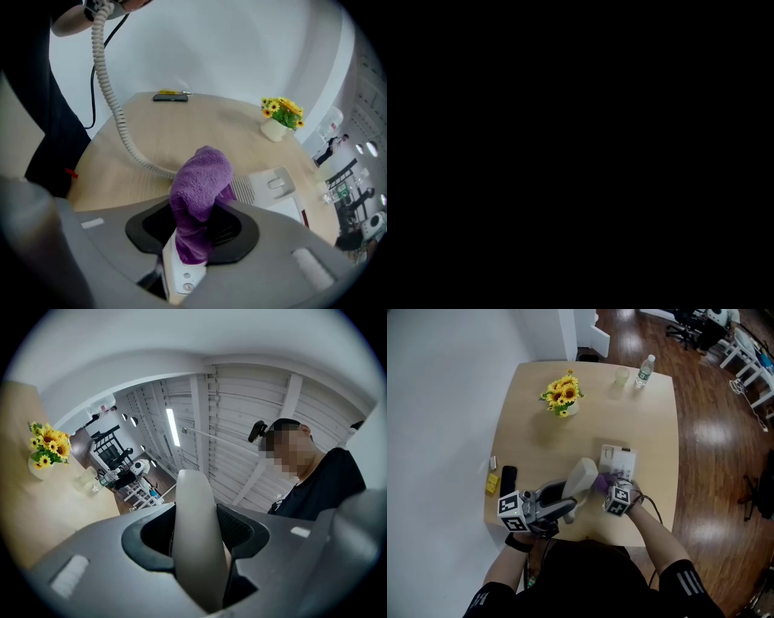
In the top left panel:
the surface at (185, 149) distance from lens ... 219 millimetres
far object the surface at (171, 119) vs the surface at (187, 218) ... the surface at (171, 119)
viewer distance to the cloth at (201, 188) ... 82 millimetres
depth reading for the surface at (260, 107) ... 606 millimetres
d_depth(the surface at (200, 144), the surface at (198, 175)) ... 150 millimetres
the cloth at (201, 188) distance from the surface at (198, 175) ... 12 millimetres
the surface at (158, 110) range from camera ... 329 millimetres
